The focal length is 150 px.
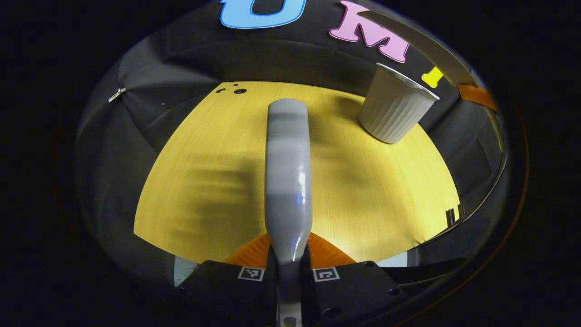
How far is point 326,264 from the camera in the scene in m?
0.077

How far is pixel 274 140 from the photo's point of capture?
110mm

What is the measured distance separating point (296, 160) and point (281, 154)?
1.2 cm

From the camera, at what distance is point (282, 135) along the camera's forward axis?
0.366 feet

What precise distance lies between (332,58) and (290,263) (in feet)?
1.553

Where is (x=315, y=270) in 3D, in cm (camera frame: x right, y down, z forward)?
(1.6, 7.2, 6.7)

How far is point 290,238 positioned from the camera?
92mm

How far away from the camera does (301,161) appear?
0.107m

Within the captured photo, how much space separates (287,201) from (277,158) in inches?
1.42

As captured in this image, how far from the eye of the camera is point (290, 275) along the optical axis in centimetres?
7.9

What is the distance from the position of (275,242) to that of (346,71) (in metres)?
0.477

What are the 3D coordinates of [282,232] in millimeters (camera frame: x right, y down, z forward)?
(-5, 53, 93)

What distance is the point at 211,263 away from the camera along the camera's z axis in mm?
62

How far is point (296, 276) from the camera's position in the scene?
7.9 centimetres

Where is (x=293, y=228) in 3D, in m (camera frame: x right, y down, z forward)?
(0.002, 0.049, 0.094)

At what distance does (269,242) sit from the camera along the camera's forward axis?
0.111 metres

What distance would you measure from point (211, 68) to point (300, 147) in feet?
1.388

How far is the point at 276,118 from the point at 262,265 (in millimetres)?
129
